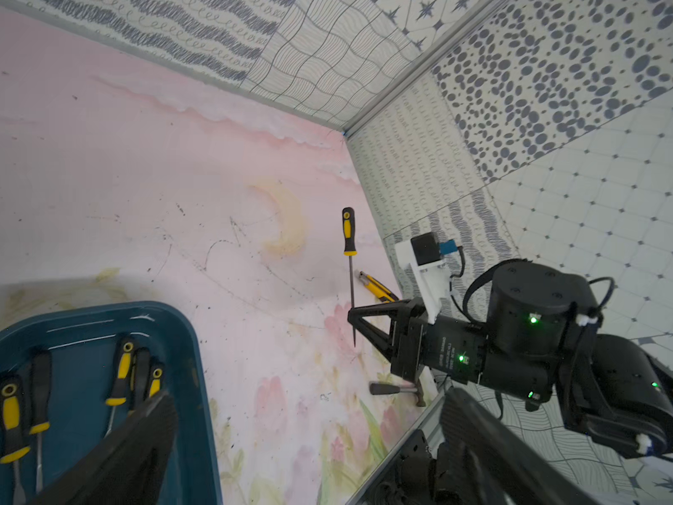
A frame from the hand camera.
1. What distance separates pixel x=512, y=391 from the camera? A rough figure will do.
The depth is 29 centimeters.
2. Depth estimate for pixel x=395, y=314, please. A rough figure will do.
It's about 35 centimeters away.
3. Let me know the depth of pixel x=144, y=421. A rough figure will do.
The camera is 8 centimeters from pixel x=144, y=421.
